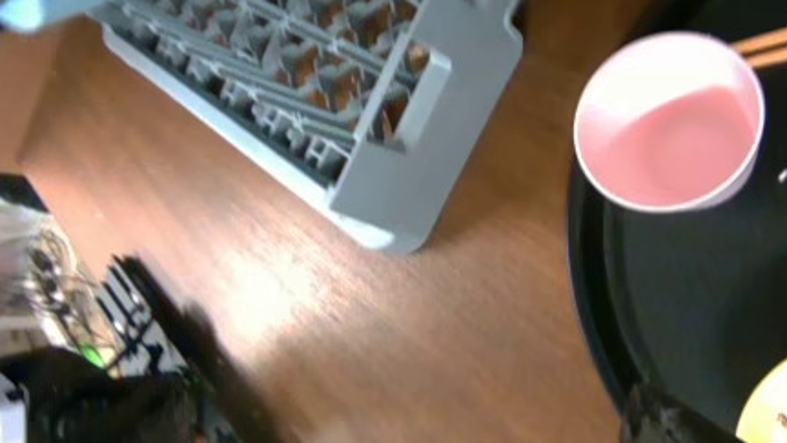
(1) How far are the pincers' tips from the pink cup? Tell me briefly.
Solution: Distance from the fingertips to the pink cup: 24 cm.
